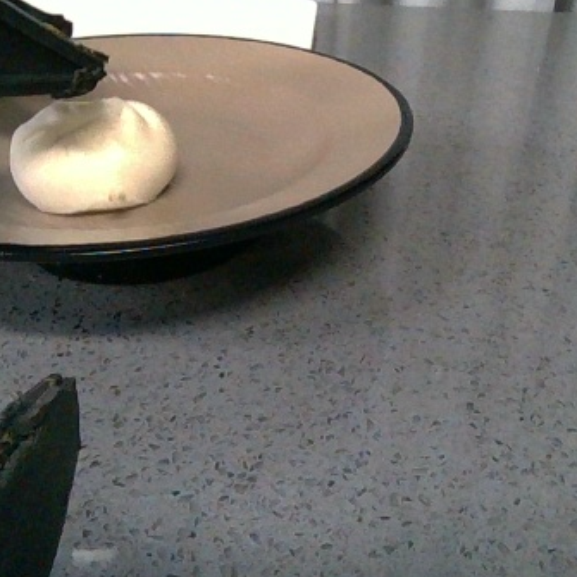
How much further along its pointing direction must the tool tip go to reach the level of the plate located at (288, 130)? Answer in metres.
Still 0.217 metres.
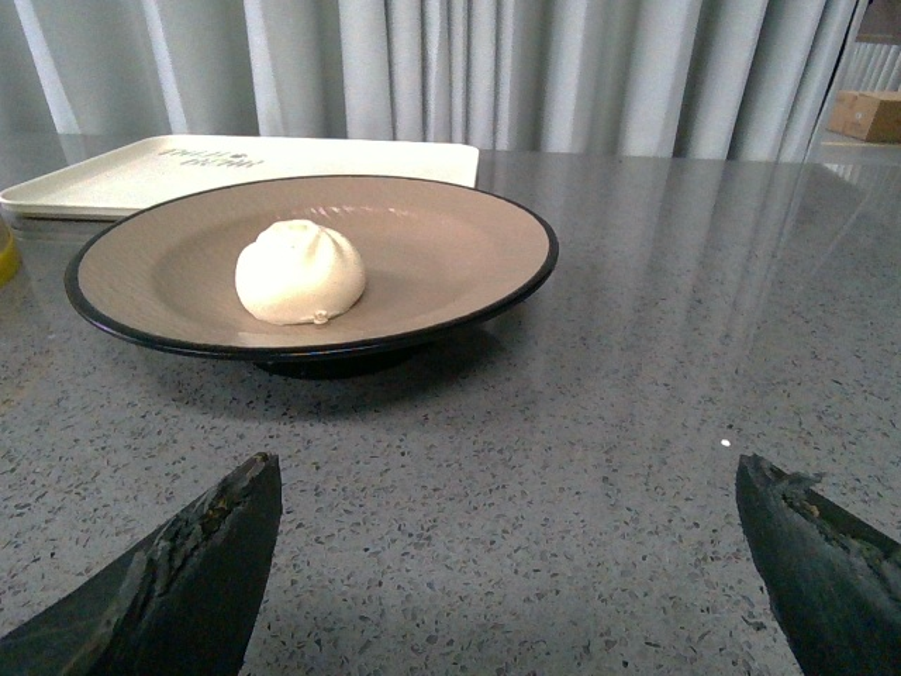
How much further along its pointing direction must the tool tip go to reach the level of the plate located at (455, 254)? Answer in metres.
Still 0.217 metres.
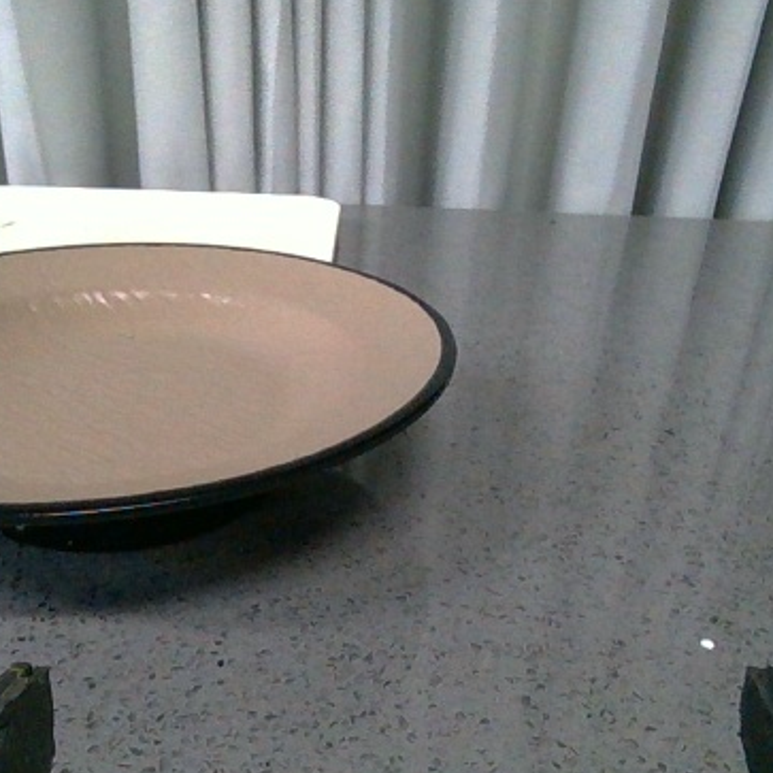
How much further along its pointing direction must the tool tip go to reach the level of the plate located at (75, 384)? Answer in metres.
Still 0.219 metres.
